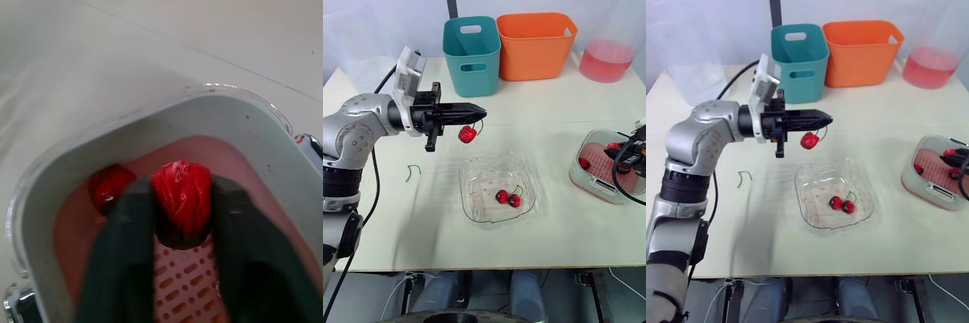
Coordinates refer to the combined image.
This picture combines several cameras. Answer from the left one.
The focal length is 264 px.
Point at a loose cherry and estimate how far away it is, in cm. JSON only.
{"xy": [182, 202], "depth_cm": 7.8}
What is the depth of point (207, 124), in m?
0.155
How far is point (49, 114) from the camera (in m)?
0.216
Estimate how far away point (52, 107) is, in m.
0.219
